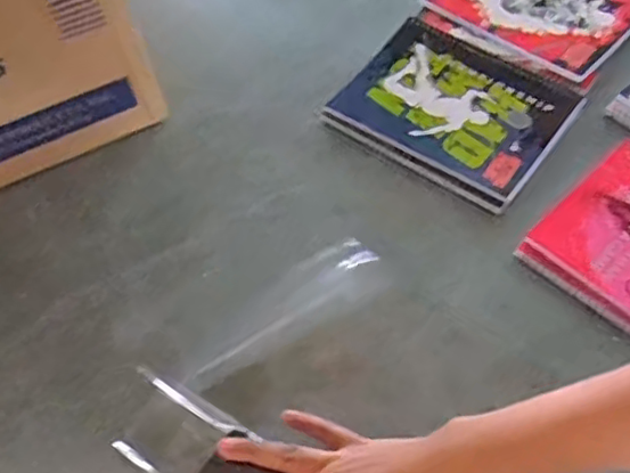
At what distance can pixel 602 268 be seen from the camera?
55.7cm

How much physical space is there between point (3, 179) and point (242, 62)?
0.831 ft

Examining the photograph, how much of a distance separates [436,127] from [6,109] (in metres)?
0.372

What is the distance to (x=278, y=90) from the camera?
708mm

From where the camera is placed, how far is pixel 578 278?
0.558 meters

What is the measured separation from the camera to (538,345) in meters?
0.532

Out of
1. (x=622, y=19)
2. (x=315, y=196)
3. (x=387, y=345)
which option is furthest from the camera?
(x=622, y=19)

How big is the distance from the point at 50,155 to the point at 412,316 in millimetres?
360

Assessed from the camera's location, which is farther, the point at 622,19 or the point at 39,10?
the point at 622,19

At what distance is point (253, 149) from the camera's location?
665 mm

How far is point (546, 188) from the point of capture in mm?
604

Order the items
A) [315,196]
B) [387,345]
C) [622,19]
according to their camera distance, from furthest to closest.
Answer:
[622,19] > [315,196] > [387,345]

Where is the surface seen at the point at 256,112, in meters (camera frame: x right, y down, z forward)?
(-0.055, -0.119, 0.696)

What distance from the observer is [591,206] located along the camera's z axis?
0.587 metres

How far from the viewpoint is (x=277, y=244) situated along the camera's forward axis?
596 millimetres

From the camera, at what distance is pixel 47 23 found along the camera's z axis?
571 millimetres

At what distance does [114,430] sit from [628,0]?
25.70 inches

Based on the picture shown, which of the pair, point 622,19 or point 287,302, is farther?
point 622,19

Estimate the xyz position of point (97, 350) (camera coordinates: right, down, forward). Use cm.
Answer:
(-16.8, 8.9, 55.8)

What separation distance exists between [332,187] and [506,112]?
18.3 cm

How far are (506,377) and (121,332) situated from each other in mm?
301

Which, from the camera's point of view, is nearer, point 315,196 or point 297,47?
point 315,196

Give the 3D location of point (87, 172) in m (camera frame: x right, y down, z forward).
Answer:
(-0.211, -0.058, 0.678)
